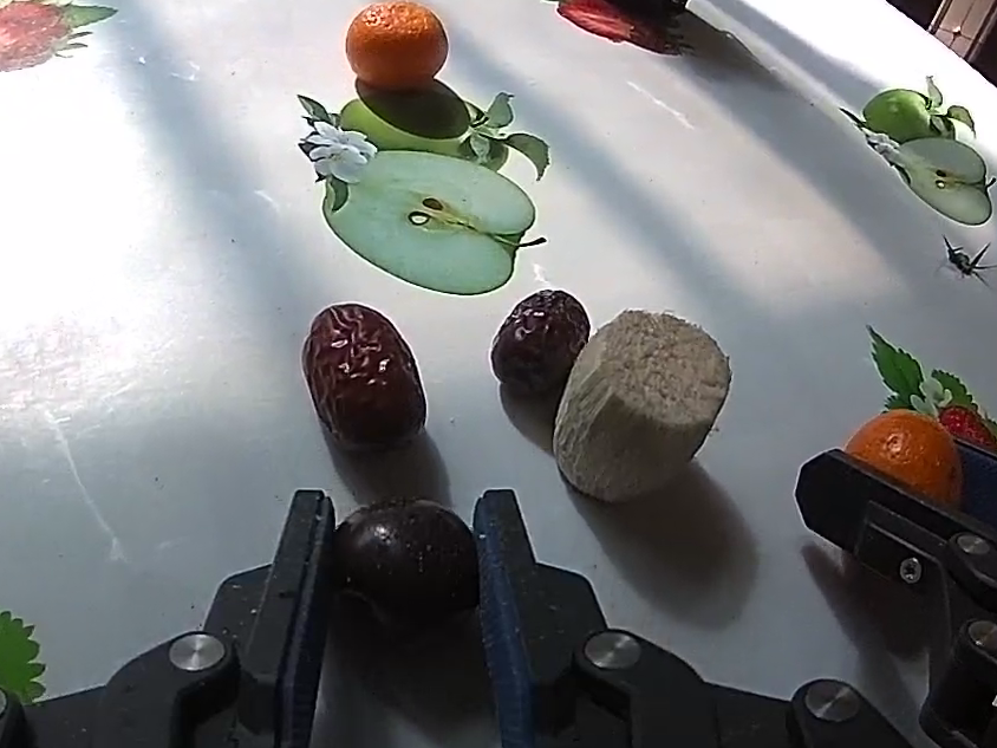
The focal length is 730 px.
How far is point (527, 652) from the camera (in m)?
0.079
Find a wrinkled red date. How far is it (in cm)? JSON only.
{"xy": [358, 364], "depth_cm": 13.5}
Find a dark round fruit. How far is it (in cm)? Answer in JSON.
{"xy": [541, 338], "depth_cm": 15.0}
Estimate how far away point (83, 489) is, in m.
0.125
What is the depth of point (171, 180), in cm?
18.3
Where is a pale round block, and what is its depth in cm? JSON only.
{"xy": [646, 385], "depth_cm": 12.8}
